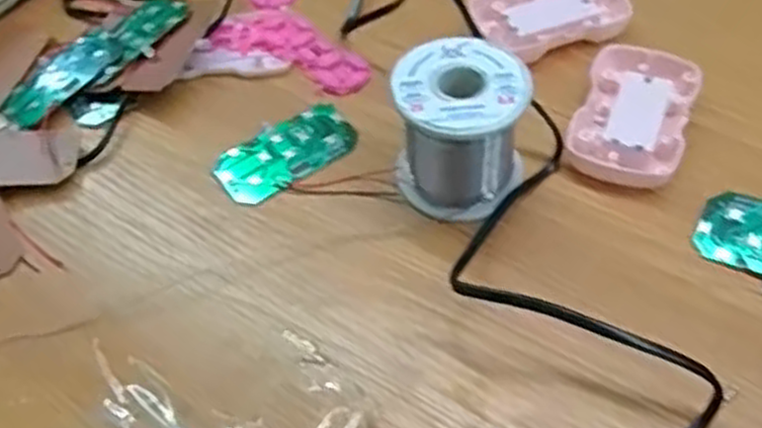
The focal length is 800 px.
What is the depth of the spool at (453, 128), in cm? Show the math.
Endpoints: (461, 36), (461, 221)
Actual size ≈ 8.8 cm
Size in the image = 221 − 36 = 185 px
Depth = focal length × actual size ÷ size in the image = 800 × 8.8 ÷ 185 = 38.1 cm
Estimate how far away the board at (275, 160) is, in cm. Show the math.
Endpoints: (221, 188), (344, 118)
Actual size ≈ 7.4 cm
Size in the image = √((344 − 221)² + (188 − 118)²) = 142 px
Depth = focal length × actual size ÷ size in the image = 800 × 7.4 ÷ 142 = 41.7 cm
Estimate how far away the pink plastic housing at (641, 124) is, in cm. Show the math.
Endpoints: (654, 49), (609, 183)
Actual size ≈ 7.3 cm
Size in the image = √((654 − 609)² + (183 − 49)²) = 141 px
Depth = focal length × actual size ÷ size in the image = 800 × 7.3 ÷ 141 = 41.4 cm
